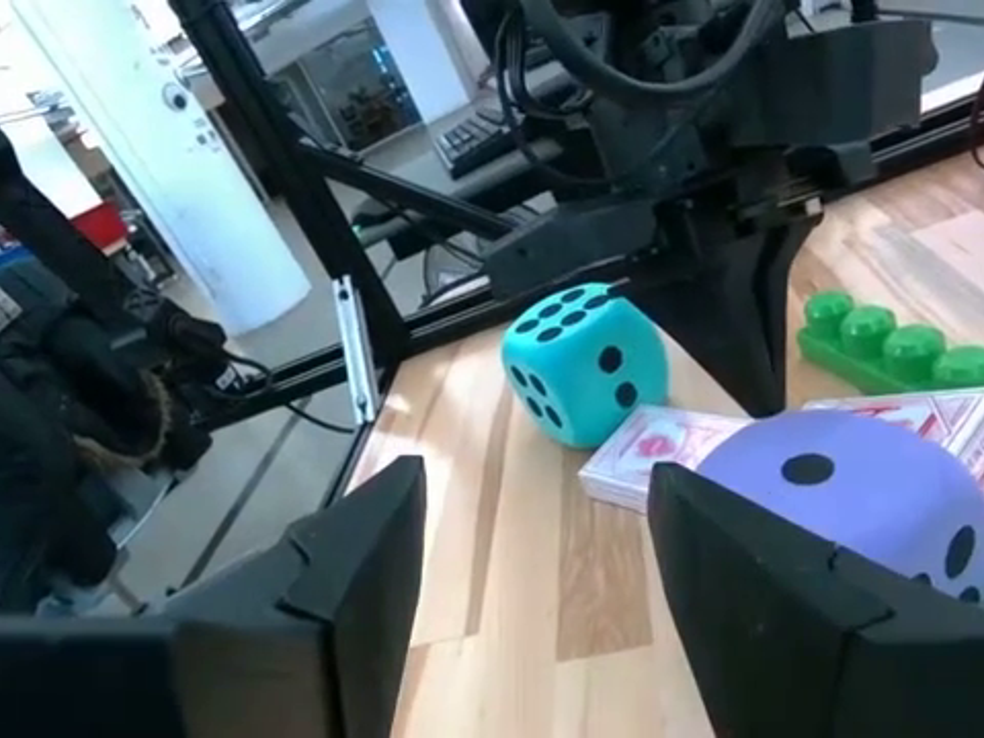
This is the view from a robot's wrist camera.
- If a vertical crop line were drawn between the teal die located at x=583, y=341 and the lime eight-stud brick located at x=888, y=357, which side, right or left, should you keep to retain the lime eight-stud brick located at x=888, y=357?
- Right.
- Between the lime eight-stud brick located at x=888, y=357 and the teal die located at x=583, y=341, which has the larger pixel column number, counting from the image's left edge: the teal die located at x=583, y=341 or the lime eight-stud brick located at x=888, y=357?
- The lime eight-stud brick.
